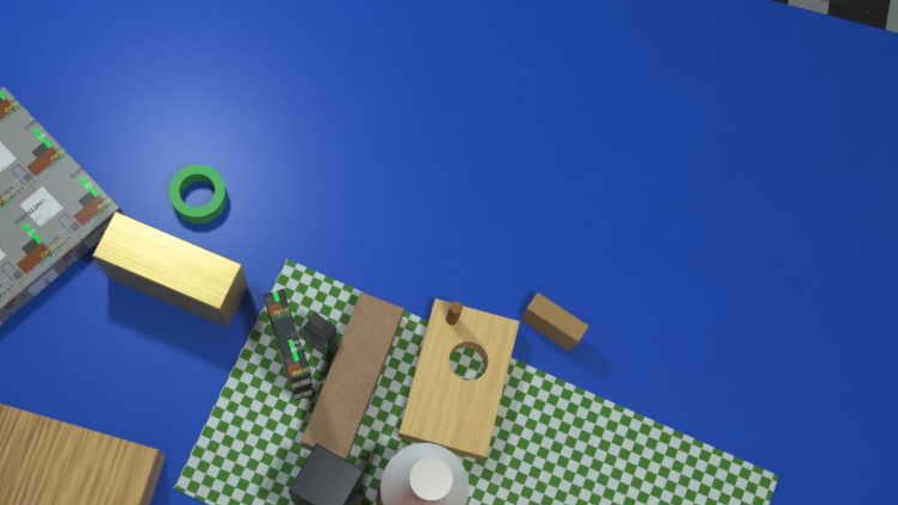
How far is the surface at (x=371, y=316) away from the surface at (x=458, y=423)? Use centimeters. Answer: 11.7
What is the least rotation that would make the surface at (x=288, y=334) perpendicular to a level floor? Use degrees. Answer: 90
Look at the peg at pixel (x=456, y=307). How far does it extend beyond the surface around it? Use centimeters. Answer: 4.1
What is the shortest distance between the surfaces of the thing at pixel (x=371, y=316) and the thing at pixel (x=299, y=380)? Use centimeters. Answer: 0.7
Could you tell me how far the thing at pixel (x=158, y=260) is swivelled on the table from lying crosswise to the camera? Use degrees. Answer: 22
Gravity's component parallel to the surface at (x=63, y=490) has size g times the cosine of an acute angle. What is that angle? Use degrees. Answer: 90
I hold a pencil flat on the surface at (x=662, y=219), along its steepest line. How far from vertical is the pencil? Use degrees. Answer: 90
